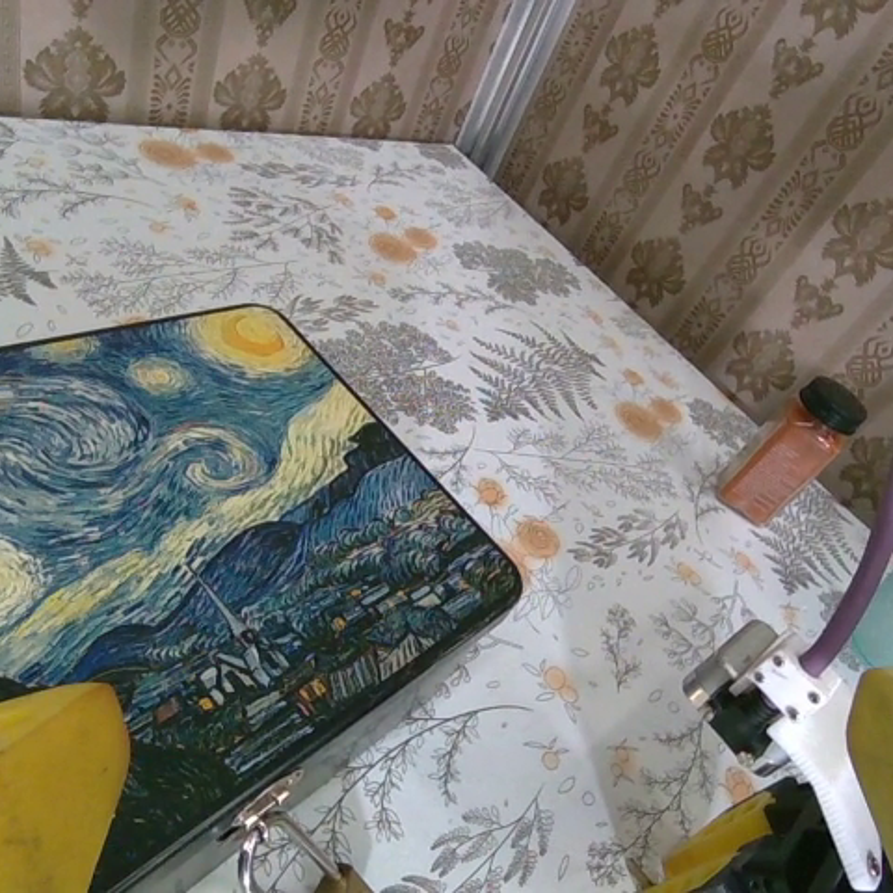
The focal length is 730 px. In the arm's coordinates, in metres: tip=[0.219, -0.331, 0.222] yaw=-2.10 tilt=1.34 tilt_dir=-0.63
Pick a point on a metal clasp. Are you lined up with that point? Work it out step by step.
Metal clasp: pixel (261, 812)
Where the gripper would land if it went straight down: below the image
Error right in the image ≈ -0.008 m
Error up in the image ≈ 0.037 m
Image right, in the arm's axes = (cos(yaw), sin(yaw)) = (cos(-2.10), sin(-2.10)) = (-0.505, -0.863)
Image up, in the arm's axes = (-sin(yaw), cos(yaw)) = (0.863, -0.505)
Move = error right * image right + error up * image up = -0.008 * (-0.505, -0.863) + 0.037 * (0.863, -0.505) = (0.036, -0.012) m
Target = tip + move = (0.219, -0.331) + (0.036, -0.012) = (0.255, -0.343) m
Length of the move = sqrt(0.036^2 + (-0.012)^2) = 0.038 m
Lined up (within 0.02 m)? 0.038 >= 0.02, so no
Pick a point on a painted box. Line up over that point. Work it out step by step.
Painted box: pixel (149, 540)
Where the gripper would land if it went straight down: below the image
Error right in the image ≈ -0.061 m
Error up in the image ≈ 0.103 m
Image right, in the arm's axes = (cos(yaw), sin(yaw)) = (cos(-2.10), sin(-2.10)) = (-0.505, -0.863)
Image up, in the arm's axes = (-sin(yaw), cos(yaw)) = (0.863, -0.505)
Move = error right * image right + error up * image up = -0.061 * (-0.505, -0.863) + 0.103 * (0.863, -0.505) = (0.120, 0.001) m
Target = tip + move = (0.219, -0.331) + (0.120, 0.001) = (0.339, -0.330) m
Length of the move = sqrt(0.120^2 + 0.001^2) = 0.120 m
Lined up before the move (within 0.02 m)? 0.120 >= 0.02, so no
